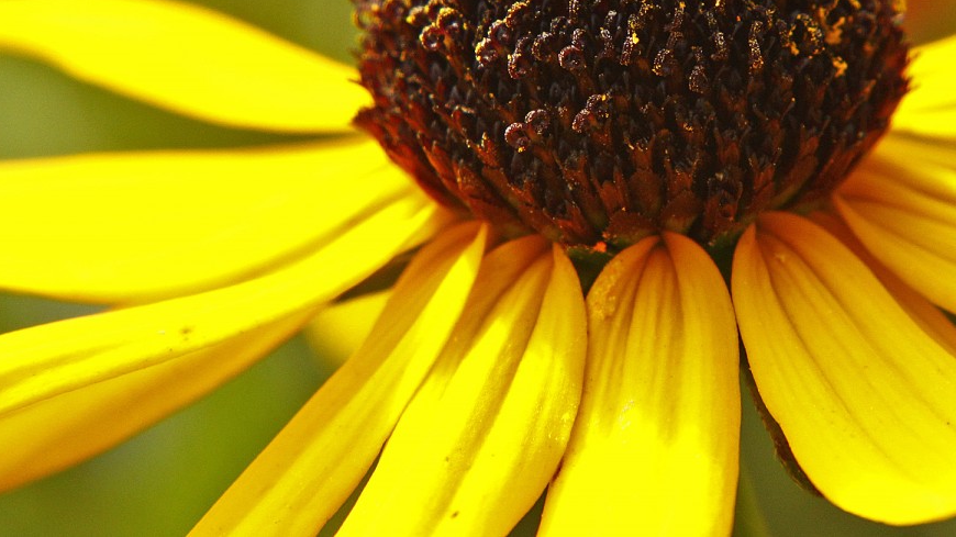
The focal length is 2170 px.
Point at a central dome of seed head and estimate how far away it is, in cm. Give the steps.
Position in the image: (627, 33)
Edge pixels: (363, 37), (901, 30)
Size in pixels = √((901 − 363)² + (37 − 30)²) = 538 px
Real size ≈ 1.7 cm
Depth = focal length × real size / size in pixels = 2170 × 1.7 / 538 = 6.9 cm
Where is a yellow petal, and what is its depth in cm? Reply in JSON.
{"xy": [124, 53], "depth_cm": 8.4}
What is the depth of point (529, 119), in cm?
6.8
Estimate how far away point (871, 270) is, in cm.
6.9
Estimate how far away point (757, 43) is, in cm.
6.8
